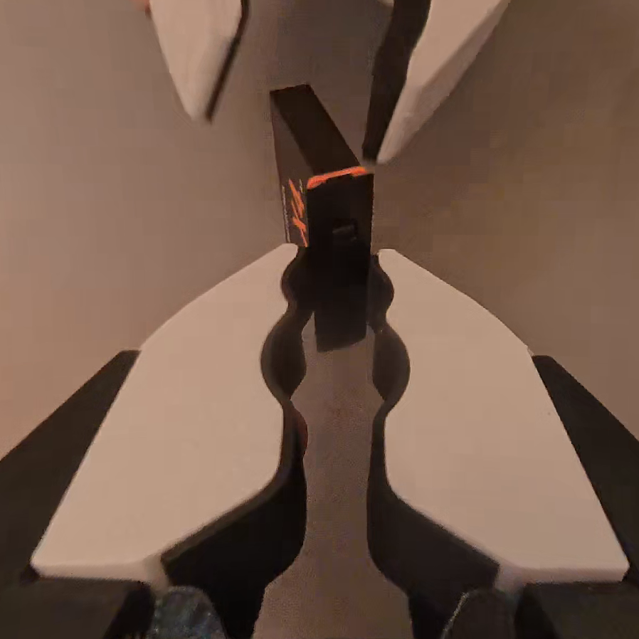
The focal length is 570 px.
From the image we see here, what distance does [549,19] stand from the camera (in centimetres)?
22.0

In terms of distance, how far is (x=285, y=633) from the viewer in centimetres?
17.2

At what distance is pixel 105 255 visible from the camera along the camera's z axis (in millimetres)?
180

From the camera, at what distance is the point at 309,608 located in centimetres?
17.4

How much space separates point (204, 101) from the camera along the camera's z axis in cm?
11.5

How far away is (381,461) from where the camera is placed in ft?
0.250

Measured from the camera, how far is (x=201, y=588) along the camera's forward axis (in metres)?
0.068

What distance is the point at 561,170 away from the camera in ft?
0.690
